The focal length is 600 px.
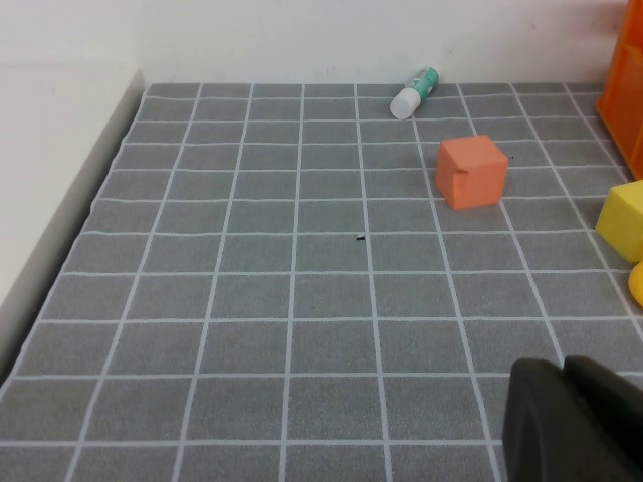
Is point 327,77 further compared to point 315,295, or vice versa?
point 327,77

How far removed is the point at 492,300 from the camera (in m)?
0.367

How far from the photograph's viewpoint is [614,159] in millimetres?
481

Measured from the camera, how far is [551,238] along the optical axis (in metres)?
0.411

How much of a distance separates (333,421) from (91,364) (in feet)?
0.445

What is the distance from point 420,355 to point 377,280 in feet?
0.209

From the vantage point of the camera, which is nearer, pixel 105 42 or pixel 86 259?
pixel 86 259

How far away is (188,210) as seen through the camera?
0.438 metres

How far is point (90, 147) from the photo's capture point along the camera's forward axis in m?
0.480

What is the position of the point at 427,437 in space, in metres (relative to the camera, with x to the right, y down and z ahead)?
(0.053, 0.092, 0.296)

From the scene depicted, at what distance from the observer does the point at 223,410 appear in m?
0.309

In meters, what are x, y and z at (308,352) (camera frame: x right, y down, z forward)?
(-0.005, 0.058, 0.337)

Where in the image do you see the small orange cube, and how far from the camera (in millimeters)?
(471,171), 418 millimeters

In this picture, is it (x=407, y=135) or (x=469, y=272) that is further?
(x=407, y=135)

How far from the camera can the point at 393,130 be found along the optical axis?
51.9cm

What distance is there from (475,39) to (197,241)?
12.84 inches

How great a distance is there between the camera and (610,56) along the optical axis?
0.562 meters

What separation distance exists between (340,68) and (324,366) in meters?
0.344
